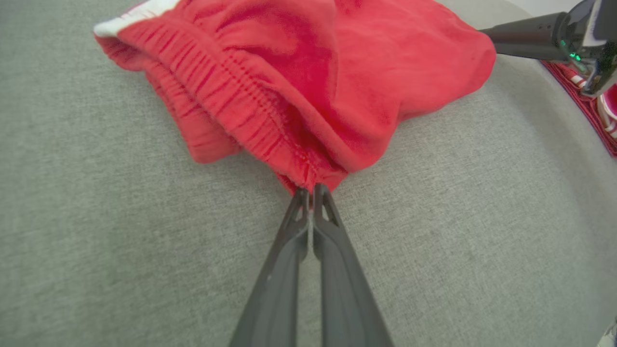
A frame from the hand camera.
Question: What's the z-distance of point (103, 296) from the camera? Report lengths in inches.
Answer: 3 in

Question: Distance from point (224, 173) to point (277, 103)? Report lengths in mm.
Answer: 42 mm

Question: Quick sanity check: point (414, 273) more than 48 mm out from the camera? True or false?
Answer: True

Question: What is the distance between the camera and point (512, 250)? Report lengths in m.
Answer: 0.14 m

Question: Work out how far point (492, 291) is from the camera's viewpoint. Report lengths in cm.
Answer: 13 cm

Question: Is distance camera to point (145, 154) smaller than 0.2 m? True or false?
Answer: True

